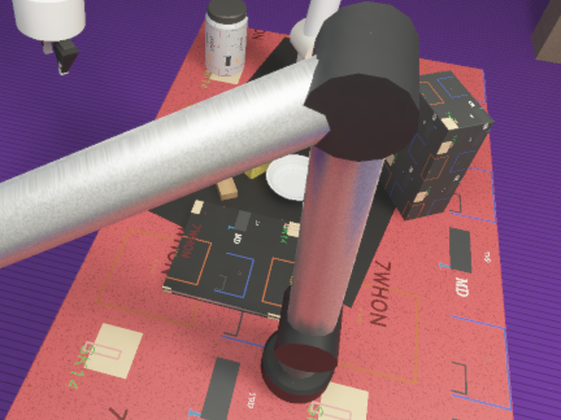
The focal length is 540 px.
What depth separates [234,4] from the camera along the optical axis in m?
0.87

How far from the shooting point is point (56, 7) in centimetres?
59.2

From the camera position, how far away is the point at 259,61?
38.49 inches

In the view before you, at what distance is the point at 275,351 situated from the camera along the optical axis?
52.9cm

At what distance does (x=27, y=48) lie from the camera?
2.27 metres

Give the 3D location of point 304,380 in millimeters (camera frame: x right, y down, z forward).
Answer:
(24, 182, 593)

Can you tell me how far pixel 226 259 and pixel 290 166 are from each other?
0.19m

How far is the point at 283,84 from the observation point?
28.8cm

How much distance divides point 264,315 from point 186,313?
0.10 m

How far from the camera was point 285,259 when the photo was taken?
713 millimetres

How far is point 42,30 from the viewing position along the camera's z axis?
0.61m

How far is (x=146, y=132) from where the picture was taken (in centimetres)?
29.1

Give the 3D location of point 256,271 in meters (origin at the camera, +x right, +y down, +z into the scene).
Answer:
(-0.032, 0.078, 0.697)

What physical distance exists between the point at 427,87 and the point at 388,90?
45.0 centimetres

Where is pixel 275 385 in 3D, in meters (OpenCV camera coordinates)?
(-0.007, 0.188, 0.591)
